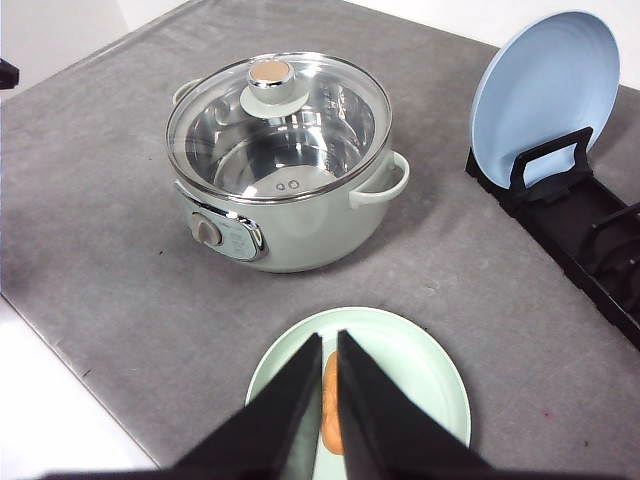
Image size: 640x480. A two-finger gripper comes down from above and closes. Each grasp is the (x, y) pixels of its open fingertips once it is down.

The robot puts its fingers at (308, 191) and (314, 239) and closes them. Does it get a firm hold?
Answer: Yes

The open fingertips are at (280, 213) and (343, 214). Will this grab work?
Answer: No

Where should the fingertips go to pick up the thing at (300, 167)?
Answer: [[287, 65], [298, 105]]

